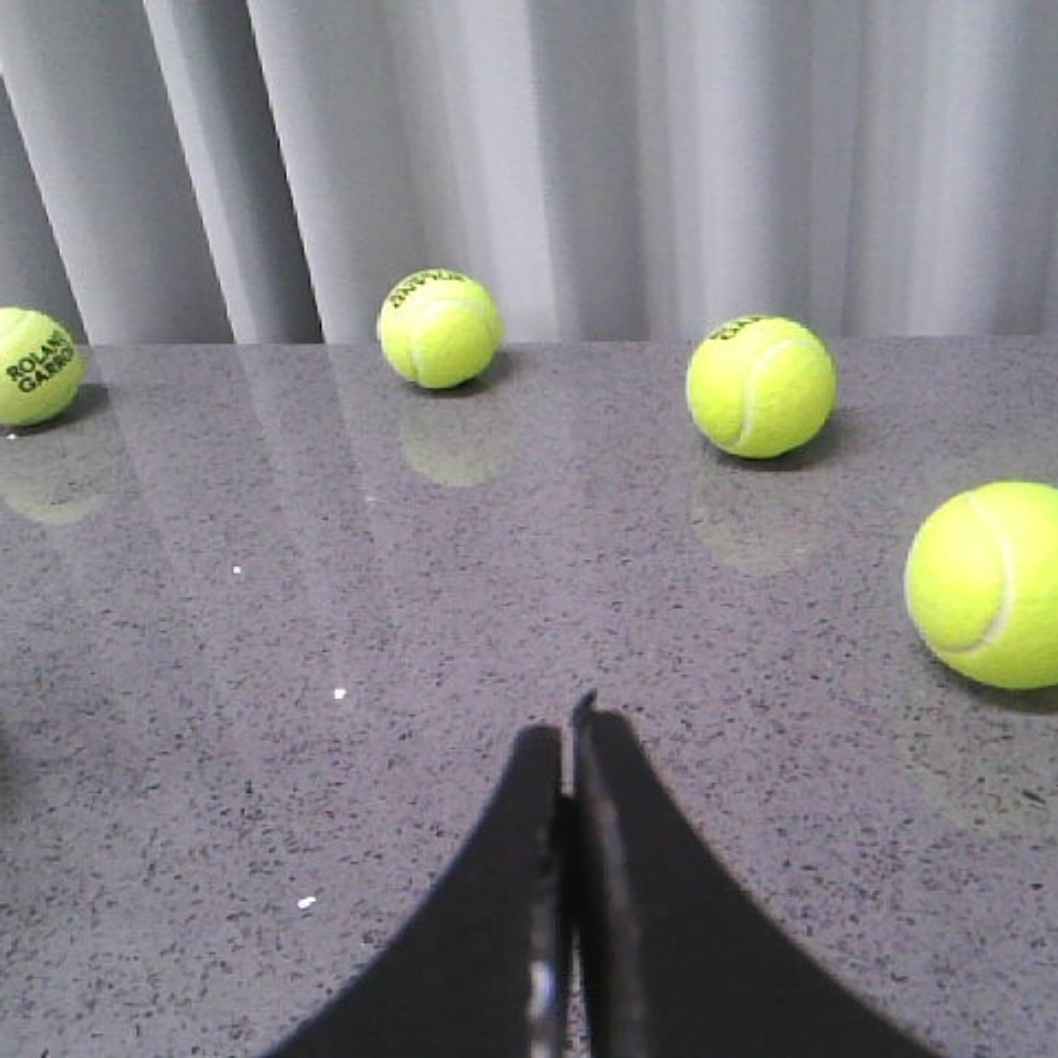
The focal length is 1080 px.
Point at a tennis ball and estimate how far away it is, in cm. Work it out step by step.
Position in the image: (1019, 585)
Edges: (1018, 483), (1018, 688)
Size in pixels = 688 - 483 = 205 px
Real size ~ 6.3 cm
Distance from the camera = focal length * real size / size in pixels = 1080 * 6.3 / 205 = 33.2 cm
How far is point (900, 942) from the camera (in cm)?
27.3
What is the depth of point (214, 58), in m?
0.641
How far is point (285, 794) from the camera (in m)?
0.342
